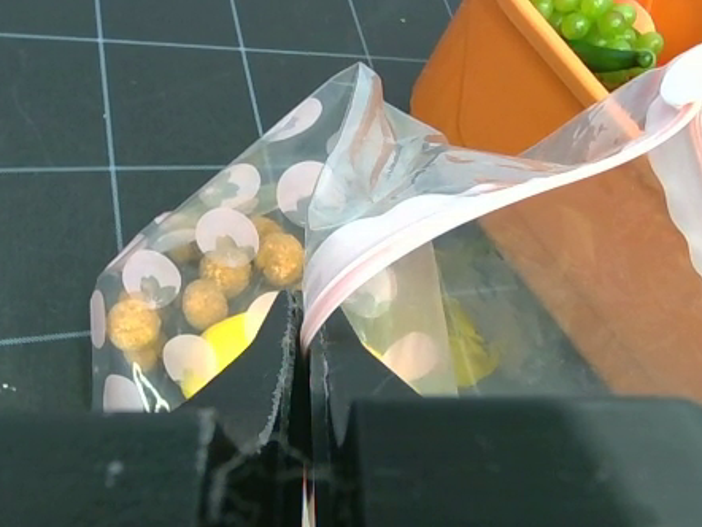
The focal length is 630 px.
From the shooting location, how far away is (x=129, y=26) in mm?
438

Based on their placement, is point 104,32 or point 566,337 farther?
point 104,32

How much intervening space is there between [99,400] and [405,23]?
413 mm

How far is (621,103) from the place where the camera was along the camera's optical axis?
14.9 centimetres

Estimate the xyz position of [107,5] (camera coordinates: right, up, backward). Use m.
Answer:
(-0.179, 0.189, -0.439)

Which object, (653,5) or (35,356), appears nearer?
(35,356)

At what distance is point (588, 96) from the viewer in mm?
319

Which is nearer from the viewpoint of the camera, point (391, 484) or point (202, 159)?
point (391, 484)

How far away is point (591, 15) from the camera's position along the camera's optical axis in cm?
44.5

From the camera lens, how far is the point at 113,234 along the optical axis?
1.203 feet

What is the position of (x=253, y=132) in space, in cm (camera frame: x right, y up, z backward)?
(-7.0, 9.3, -43.8)

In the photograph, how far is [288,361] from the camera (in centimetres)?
10.7

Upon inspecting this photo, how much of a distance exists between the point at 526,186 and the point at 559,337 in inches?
3.78

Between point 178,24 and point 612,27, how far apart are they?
12.42 inches

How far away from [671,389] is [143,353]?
0.229 metres

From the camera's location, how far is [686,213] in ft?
0.479

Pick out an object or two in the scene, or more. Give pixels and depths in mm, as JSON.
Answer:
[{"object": "zip-top bag", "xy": [559, 235], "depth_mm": 181}, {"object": "orange tub", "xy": [512, 29], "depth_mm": 341}]

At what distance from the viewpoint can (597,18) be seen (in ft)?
1.461
